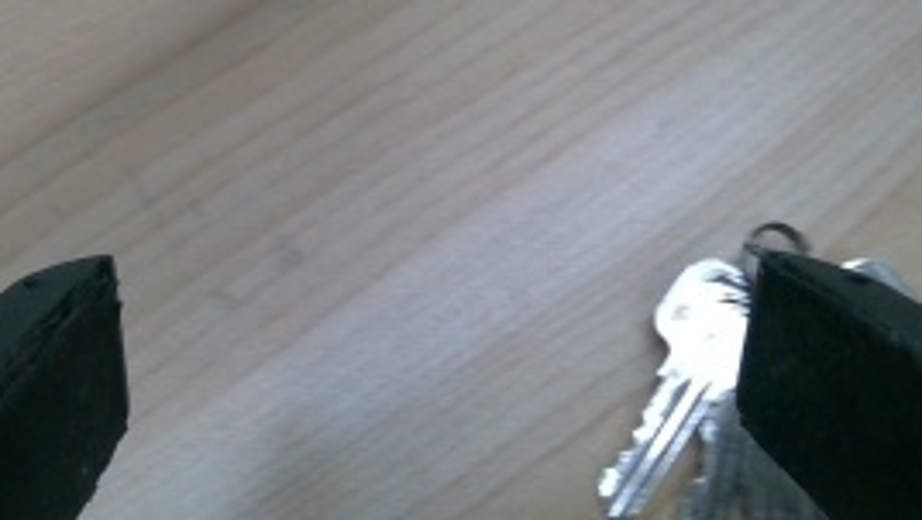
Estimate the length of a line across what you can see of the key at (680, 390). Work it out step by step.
Physical span: about 5.1 cm
Opposite edges: (641, 507), (724, 262)
Span in the image = sqrt((724 - 641)^2 + (507 - 262)^2) = 259 px
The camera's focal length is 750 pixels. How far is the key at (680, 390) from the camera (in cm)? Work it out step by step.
Distance from the camera = focal length * physical span / span in the image = 750 * 5.1 / 259 = 14.8 cm
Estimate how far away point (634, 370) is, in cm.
14.4
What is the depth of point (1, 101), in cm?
18.0
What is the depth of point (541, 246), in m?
0.154
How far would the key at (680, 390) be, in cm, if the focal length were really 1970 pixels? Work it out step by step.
Distance from the camera = focal length * physical span / span in the image = 1970 * 5.1 / 259 = 38.8 cm
